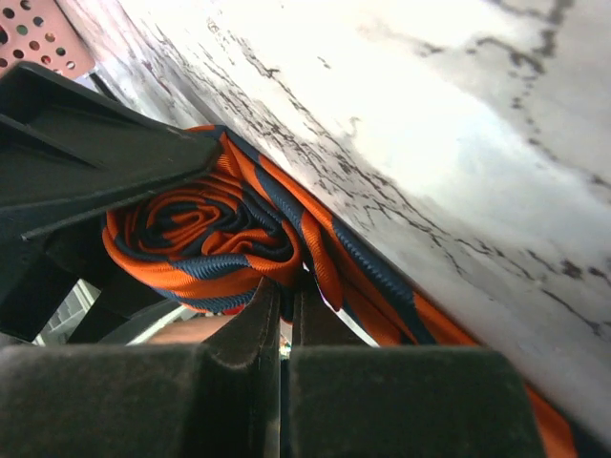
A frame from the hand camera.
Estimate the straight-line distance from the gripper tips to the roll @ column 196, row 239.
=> The straight-line distance between the gripper tips and the roll @ column 196, row 239 is 40 mm.
